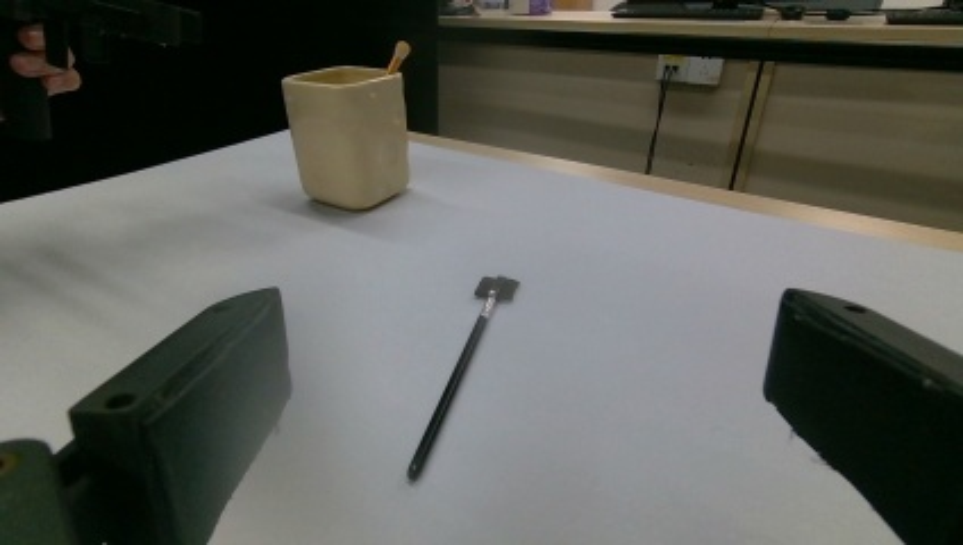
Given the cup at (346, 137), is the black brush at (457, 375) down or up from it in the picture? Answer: Down
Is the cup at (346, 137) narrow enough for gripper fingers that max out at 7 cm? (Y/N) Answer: N
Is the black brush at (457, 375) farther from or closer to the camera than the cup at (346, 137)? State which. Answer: Closer
